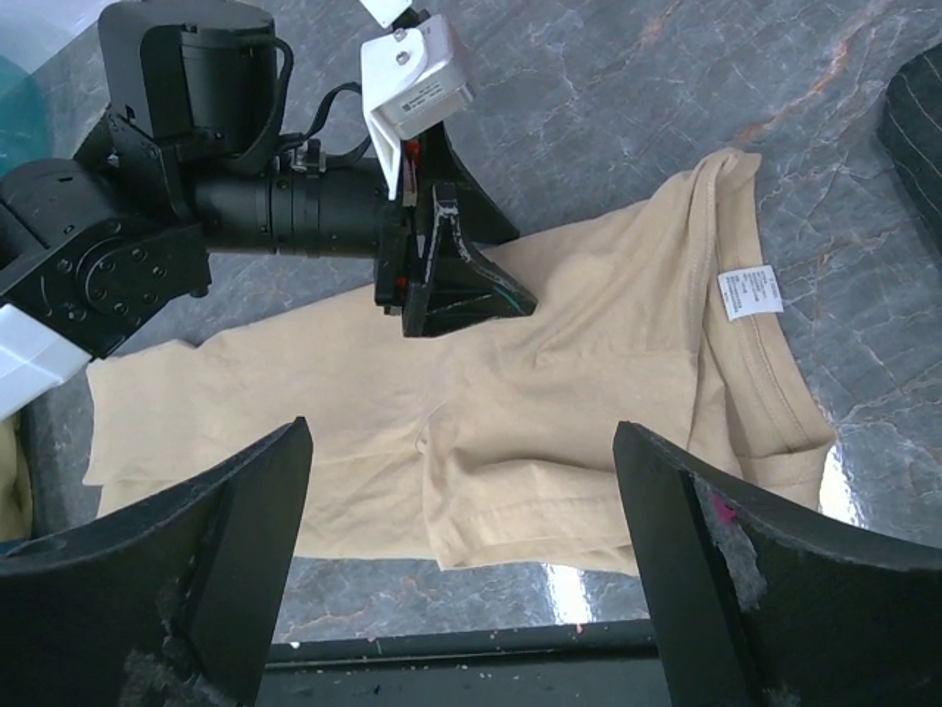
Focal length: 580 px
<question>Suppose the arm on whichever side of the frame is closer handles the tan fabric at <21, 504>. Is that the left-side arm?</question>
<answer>yes</answer>
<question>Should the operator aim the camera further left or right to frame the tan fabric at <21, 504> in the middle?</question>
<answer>left</answer>
